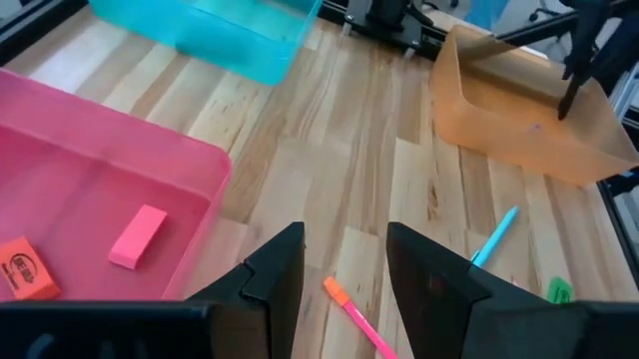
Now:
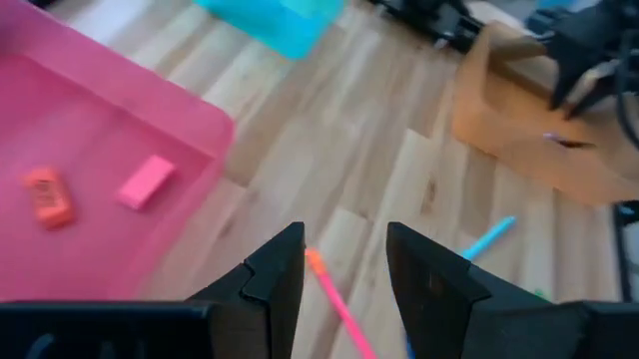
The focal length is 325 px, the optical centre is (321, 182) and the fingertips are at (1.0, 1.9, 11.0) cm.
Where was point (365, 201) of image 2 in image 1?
[372, 218]
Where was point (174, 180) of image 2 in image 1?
[170, 229]
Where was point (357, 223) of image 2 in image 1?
[369, 242]
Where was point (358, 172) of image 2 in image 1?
[359, 188]
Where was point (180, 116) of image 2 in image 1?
[167, 158]
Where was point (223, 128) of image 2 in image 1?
[217, 163]
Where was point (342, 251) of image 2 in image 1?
[360, 275]
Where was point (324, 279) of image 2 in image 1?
[348, 308]
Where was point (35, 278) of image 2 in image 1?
out of view
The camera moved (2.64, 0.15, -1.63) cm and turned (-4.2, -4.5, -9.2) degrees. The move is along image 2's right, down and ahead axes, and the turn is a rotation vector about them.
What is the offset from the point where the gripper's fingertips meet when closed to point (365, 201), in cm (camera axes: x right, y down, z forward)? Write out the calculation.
Same point in image 1: (372, 218)
Lens distortion: small
Corrected for the turn = (372, 218) rotated by (4.2, 4.5, 9.2) degrees = (393, 204)
Disparity in x = 393 − 365 = 28 px
Pixels from centre = 393 − 321 = 72 px
Depth = (focal length × move right − pixels from centre × move ahead) ÷ disparity = (325 × 2.64 − 72 × (-1.63)) ÷ 28 = (858 − (-117.36)) ÷ 28 = 975.36 ÷ 28 = 34.8 cm
Right of the camera = (x − centre x) × depth ÷ focal length = (365 − 321) × 34.8 ÷ 325 = 4.7 cm
Down from the camera = (y − centre y) × depth ÷ focal length = (201 − 182) × 34.8 ÷ 325 = 2.0 cm
From the fingertips = (right, down, depth) − fingertips = (4.7, 2.0, 34.8) − (1.0, 1.9, 11.0) = (3.7, 0.1, 23.8) cm
Between the fingers? no
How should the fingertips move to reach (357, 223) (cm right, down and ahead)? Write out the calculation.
Same point in image 1: (369, 242)
Lens distortion: small
Corrected for the turn = (369, 242) rotated by (4.2, 4.5, 9.2) degrees = (386, 227)
Disparity in x = 386 − 357 = 29 px
Pixels from centre = 386 − 321 = 65 px
Depth = (focal length × move right − pixels from centre × move ahead) ÷ disparity = (325 × 2.64 − 65 × (-1.63)) ÷ 29 = (858 − (-105.95)) ÷ 29 = 963.95 ÷ 29 = 33.2 cm
Right of the camera = (x − centre x) × depth ÷ focal length = (357 − 321) × 33.2 ÷ 325 = 3.7 cm
Down from the camera = (y − centre y) × depth ÷ focal length = (223 − 182) × 33.2 ÷ 325 = 4.2 cm
From the fingertips = (right, down, depth) − fingertips = (3.7, 4.2, 33.2) − (1.0, 1.9, 11.0) = (2.7, 2.3, 22.2) cm
Between the fingers? no
